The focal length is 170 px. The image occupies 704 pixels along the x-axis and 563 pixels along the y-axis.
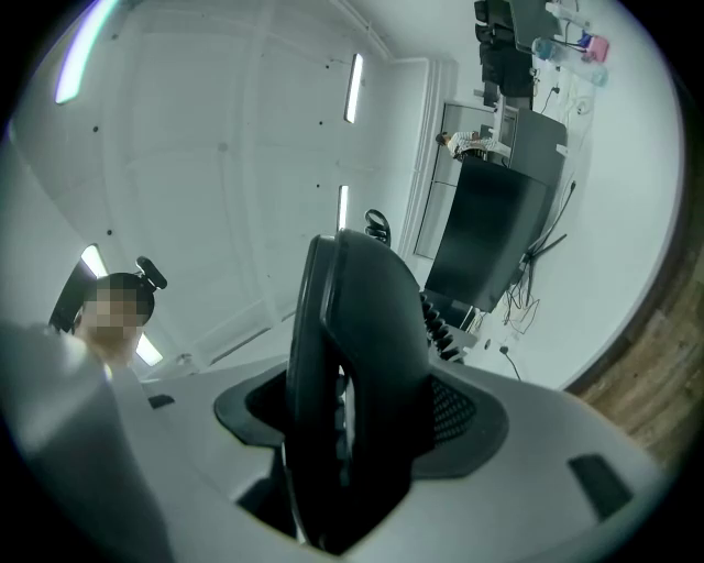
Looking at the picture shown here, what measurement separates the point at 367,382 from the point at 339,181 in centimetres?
360.9

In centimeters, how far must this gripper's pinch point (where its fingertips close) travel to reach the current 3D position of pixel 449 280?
76.8

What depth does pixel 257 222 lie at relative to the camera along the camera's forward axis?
206.8cm

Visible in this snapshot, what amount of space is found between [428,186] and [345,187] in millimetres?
1925

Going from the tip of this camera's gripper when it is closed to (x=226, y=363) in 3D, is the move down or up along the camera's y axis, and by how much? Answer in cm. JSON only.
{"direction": "down", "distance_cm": 139.7}

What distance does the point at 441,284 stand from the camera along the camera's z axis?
755mm

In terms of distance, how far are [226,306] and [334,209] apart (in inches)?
107.18

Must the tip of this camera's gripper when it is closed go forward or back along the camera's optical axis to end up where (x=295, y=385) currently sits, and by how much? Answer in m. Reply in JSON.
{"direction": "back", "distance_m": 0.034}

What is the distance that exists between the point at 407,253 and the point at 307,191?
258.7cm

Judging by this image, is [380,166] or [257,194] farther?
[380,166]

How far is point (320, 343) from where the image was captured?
0.270ft

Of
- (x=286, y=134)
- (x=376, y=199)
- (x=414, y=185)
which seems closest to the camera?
(x=286, y=134)

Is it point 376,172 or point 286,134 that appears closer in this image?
point 286,134

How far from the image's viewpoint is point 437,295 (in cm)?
112.7

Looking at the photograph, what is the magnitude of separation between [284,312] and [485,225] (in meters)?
3.50

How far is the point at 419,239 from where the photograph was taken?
3918mm

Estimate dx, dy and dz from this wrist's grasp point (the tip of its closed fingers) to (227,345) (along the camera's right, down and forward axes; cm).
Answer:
(-225.6, 114.8, 224.8)

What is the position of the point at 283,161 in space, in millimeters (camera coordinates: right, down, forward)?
(-1064, -1703, 2012)

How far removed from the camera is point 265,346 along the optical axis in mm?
2601

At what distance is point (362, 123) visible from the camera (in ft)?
8.83

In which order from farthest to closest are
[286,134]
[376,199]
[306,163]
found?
[376,199], [306,163], [286,134]

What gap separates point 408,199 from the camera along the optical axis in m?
3.06

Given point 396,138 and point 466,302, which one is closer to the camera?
point 466,302

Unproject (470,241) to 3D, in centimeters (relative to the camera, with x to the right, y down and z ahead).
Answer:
(47.8, -15.2, 60.6)

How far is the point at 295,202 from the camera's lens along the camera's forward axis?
2.53 meters

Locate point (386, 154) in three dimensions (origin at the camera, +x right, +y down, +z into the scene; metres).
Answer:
(0.651, -2.632, 3.033)

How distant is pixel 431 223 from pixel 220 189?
4000 mm
